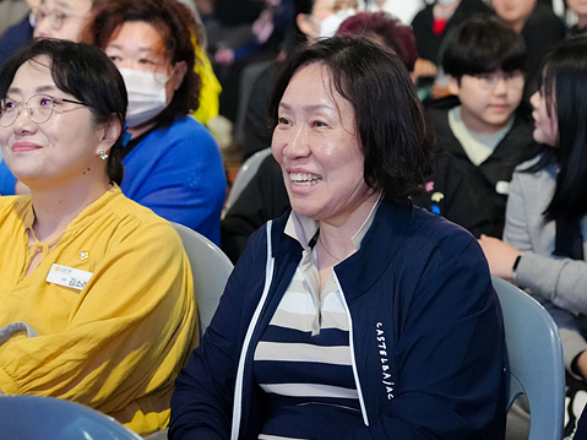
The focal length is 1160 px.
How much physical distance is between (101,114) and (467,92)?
1.50 m

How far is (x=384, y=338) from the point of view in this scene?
1960 millimetres

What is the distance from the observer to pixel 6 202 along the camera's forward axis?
241cm

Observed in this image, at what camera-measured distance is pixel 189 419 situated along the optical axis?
2.08 metres

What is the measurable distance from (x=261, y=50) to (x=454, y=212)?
13.0 ft

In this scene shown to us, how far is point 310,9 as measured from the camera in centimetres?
451

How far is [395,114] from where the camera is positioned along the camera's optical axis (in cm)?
204

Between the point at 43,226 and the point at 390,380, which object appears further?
the point at 43,226

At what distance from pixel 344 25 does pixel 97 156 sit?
1.39 m

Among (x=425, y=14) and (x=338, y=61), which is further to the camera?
(x=425, y=14)

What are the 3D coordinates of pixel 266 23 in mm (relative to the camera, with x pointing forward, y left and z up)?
(7072, 164, 1202)

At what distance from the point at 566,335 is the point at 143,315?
114 cm

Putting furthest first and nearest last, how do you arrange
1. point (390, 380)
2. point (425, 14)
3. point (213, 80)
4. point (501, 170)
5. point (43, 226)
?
point (425, 14) > point (213, 80) > point (501, 170) > point (43, 226) > point (390, 380)

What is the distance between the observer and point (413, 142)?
204 centimetres

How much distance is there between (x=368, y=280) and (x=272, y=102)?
43cm

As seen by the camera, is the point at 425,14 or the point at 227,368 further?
the point at 425,14

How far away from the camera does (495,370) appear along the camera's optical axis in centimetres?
199

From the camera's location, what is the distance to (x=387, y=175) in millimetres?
2027

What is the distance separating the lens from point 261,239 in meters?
2.14

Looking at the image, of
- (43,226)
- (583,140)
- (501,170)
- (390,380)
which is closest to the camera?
(390,380)

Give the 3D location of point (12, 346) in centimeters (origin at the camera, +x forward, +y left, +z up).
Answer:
(214, 51, -23)

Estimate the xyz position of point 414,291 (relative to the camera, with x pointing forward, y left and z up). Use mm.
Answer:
(1961, -206, -121)

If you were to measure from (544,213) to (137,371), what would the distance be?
1.19 m
